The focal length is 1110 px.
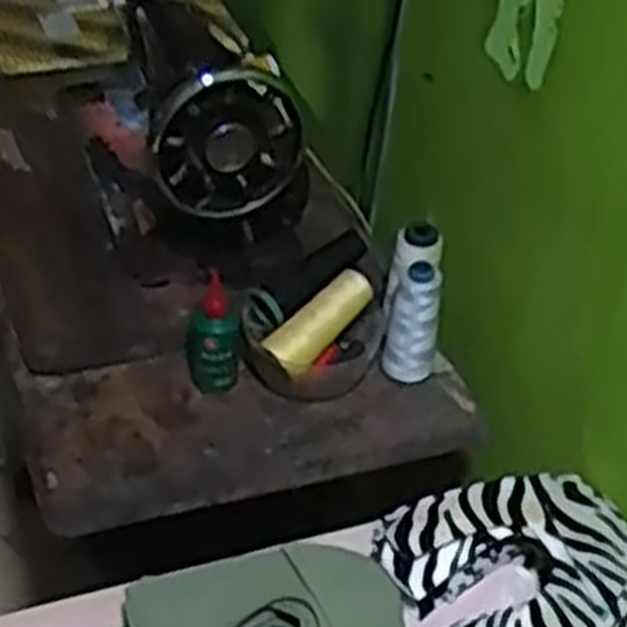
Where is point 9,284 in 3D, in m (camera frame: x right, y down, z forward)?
(-0.305, -0.029, 1.113)

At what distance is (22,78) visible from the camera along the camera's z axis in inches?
56.04

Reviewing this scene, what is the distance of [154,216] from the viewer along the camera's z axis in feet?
3.78

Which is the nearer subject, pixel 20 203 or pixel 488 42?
pixel 488 42

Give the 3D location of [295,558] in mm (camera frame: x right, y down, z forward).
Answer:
(-13, 172, 763)

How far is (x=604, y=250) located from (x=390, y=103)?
0.36m

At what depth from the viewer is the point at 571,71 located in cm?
90.4

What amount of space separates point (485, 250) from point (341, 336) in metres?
0.17

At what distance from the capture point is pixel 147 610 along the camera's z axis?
0.76 meters

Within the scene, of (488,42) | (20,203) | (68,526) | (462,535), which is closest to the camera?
(462,535)

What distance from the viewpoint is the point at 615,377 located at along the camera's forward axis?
0.88 m

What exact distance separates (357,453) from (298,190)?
12.09 inches

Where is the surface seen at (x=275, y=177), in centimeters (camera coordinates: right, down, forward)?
(-3.6, -12.3, 103.7)

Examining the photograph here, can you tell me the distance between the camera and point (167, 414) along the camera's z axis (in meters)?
0.97

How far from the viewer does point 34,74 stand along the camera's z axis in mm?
1430

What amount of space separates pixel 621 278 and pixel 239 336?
321 mm

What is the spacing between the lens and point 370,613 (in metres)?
0.73

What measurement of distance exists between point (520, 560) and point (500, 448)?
19.2 cm

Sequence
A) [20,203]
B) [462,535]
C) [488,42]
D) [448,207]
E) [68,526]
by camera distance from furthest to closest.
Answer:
[20,203] → [448,207] → [488,42] → [68,526] → [462,535]

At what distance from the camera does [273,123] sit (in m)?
1.00

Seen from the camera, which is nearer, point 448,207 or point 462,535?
point 462,535

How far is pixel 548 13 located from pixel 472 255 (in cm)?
26.0

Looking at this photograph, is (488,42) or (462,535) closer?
(462,535)
